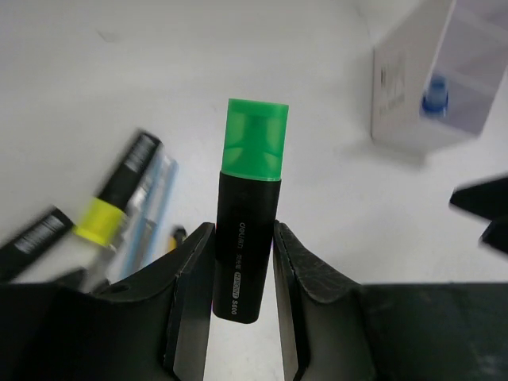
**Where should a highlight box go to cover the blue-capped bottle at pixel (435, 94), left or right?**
right

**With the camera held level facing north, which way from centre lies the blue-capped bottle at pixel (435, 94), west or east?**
east

